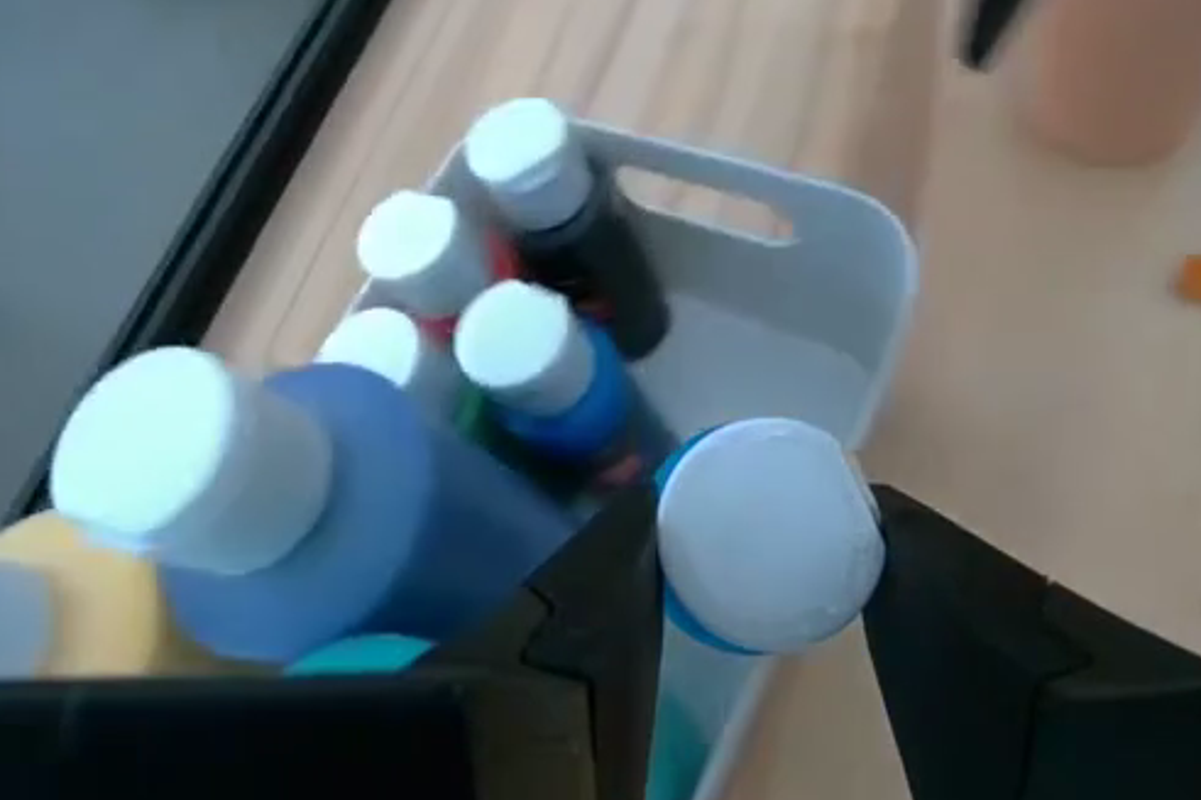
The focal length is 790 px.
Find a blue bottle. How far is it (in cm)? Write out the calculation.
Location: (328, 519)
Edges: (200, 639), (388, 382)
Apparent size = sqrt((388 - 200)^2 + (639 - 382)^2) = 318 px
Real size: about 4.7 cm
Distance from the camera = focal length * real size / apparent size = 790 * 4.7 / 318 = 11.7 cm
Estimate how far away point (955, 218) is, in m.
0.28
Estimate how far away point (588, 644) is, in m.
0.06
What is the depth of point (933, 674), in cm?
7.8
